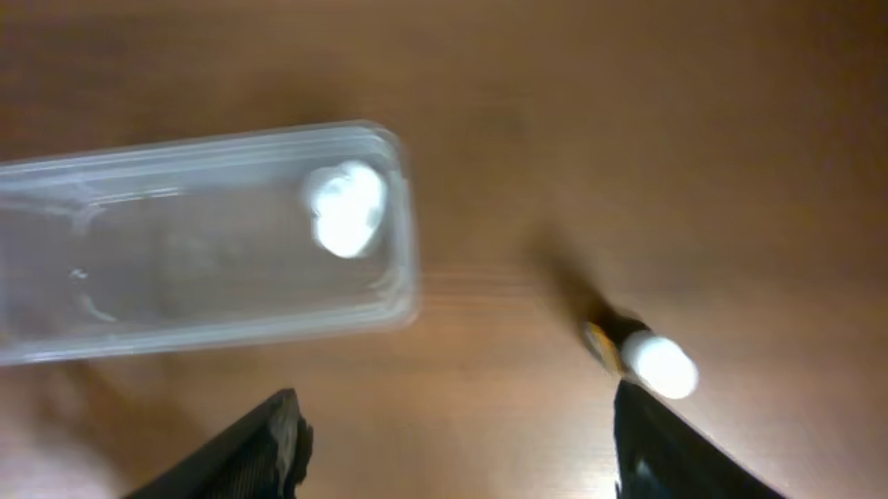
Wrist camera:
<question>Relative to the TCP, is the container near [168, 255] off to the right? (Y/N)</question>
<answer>N</answer>
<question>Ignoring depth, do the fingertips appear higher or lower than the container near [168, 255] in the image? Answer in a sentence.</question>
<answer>In the image, the fingertips appear lower than the container near [168, 255].</answer>
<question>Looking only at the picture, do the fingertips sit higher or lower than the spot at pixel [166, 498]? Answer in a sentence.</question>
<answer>The fingertips are higher in the picture.</answer>
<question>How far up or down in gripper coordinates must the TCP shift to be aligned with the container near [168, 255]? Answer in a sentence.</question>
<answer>It's 10 cm down in the gripper's frame.</answer>
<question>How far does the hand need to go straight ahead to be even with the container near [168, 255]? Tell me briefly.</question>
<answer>The container near [168, 255]: 29 cm.</answer>
